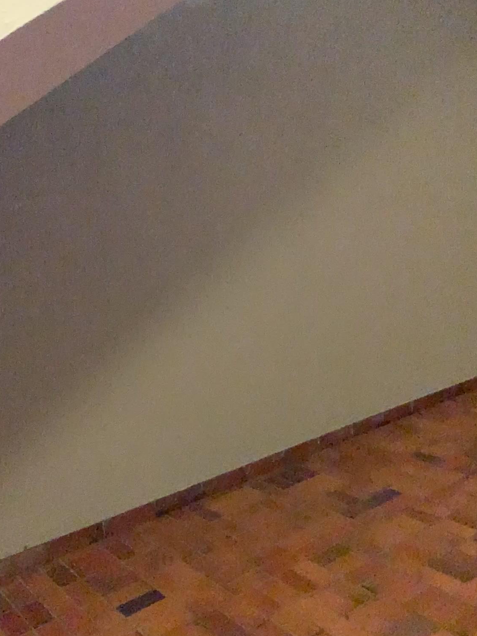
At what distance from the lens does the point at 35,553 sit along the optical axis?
3.18 m

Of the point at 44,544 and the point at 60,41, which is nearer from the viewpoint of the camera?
the point at 60,41

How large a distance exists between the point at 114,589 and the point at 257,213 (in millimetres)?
2112

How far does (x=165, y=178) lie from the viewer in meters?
3.48

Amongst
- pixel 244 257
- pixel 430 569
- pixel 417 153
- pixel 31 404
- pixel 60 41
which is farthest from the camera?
pixel 417 153

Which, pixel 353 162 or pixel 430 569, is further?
pixel 353 162

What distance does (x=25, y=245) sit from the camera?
3.05 metres

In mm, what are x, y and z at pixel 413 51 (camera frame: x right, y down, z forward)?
(1140, -1736, 4542)

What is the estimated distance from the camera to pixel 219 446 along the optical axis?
385 cm

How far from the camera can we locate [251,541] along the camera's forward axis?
3179mm

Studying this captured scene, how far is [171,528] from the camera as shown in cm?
336

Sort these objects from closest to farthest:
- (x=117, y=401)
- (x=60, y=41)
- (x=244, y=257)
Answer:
(x=60, y=41)
(x=117, y=401)
(x=244, y=257)

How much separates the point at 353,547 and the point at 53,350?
1.65m

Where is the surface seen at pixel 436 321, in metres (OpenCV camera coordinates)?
(1.43, 0.03, 4.97)

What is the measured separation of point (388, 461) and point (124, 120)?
237 cm

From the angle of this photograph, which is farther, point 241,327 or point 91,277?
point 241,327

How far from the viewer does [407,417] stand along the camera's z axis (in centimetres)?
467

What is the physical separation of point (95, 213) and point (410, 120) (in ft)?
7.84

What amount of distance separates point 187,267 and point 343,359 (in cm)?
134

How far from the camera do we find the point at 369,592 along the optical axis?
2700mm

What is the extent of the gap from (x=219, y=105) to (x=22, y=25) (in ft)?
7.98

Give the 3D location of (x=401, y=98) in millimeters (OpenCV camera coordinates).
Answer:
(1052, -1418, 4505)

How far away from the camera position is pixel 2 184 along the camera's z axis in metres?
2.98
